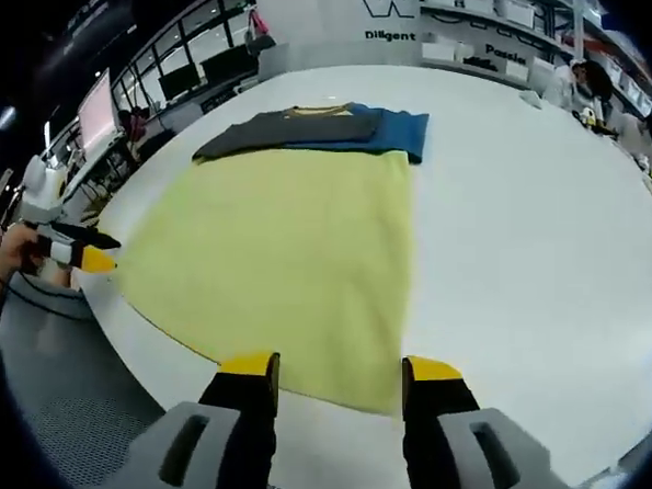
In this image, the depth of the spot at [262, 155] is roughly 29.1 cm.
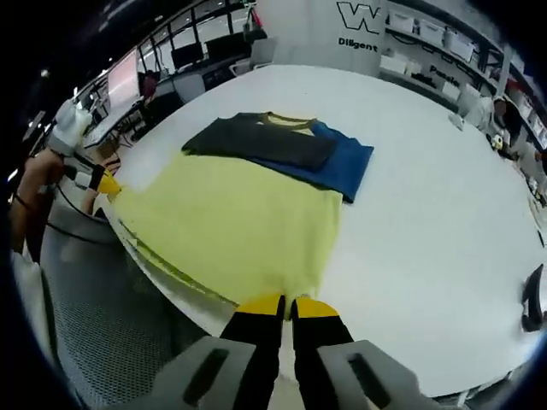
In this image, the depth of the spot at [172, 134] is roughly 41.2 cm.
